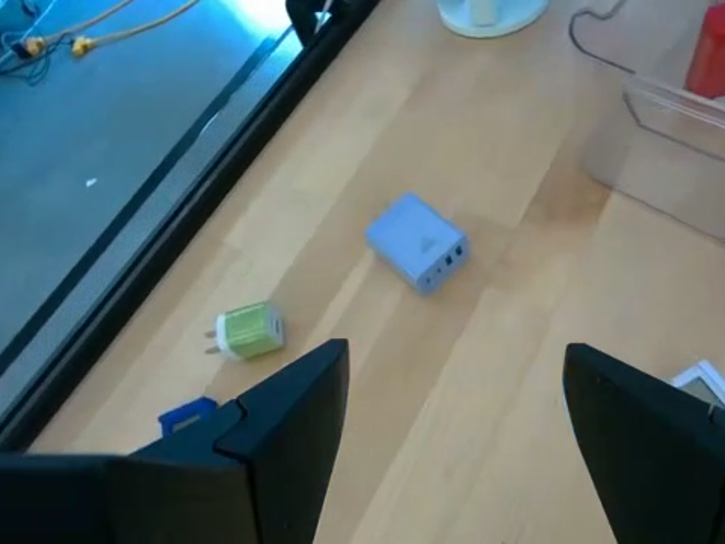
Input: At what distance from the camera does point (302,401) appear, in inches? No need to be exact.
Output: 3 in.
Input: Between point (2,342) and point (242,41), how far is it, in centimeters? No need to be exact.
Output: 142 cm.
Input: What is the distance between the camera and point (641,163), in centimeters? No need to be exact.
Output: 32 cm.
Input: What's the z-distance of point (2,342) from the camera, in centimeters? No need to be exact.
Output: 167 cm.
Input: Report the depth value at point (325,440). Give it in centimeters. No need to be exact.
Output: 9 cm.
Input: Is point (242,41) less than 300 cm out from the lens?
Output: Yes.
